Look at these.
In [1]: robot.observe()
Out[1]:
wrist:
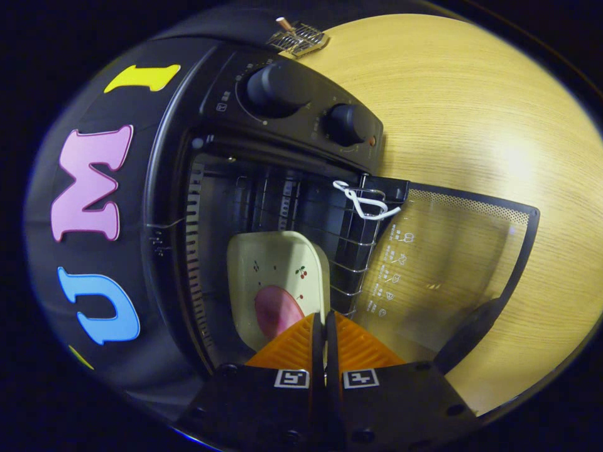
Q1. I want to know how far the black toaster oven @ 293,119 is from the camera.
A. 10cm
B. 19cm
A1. A

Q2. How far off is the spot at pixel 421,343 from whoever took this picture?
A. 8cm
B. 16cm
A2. B

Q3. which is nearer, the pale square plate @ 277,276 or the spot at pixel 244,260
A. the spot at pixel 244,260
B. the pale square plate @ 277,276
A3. B

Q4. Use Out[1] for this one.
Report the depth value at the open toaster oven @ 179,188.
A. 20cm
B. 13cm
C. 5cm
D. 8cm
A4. D

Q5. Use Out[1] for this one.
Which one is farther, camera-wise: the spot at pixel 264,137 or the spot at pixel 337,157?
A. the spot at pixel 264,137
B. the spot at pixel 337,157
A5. B

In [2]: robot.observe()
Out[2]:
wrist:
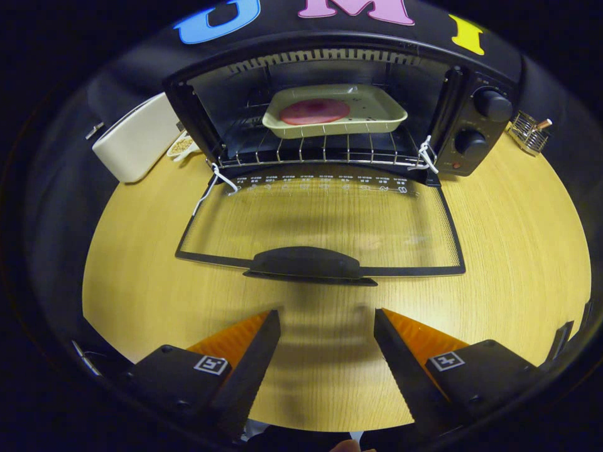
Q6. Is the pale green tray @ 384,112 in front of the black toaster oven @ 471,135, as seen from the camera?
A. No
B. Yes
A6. A

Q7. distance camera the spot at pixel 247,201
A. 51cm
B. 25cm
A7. B

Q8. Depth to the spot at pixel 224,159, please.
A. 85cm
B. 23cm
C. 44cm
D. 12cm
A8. B

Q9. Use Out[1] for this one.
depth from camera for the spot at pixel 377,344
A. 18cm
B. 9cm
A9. B

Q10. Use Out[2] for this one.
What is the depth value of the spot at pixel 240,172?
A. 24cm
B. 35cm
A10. A

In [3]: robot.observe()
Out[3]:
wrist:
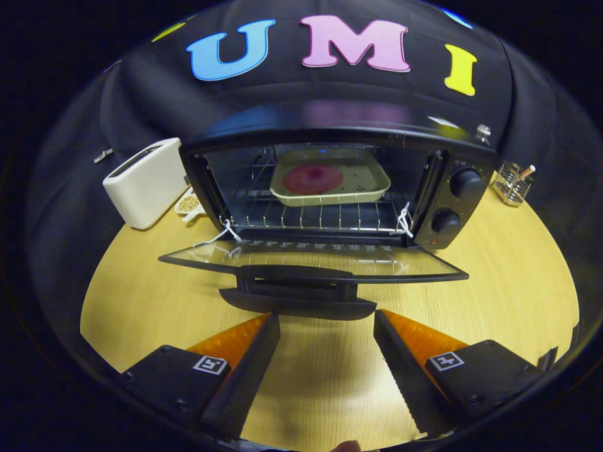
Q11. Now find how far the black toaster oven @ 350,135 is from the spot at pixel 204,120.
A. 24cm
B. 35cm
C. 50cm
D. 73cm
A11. D

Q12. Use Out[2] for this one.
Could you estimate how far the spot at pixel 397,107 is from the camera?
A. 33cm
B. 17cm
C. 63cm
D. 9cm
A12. B

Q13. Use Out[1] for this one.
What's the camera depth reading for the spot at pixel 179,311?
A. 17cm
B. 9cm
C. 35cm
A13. B

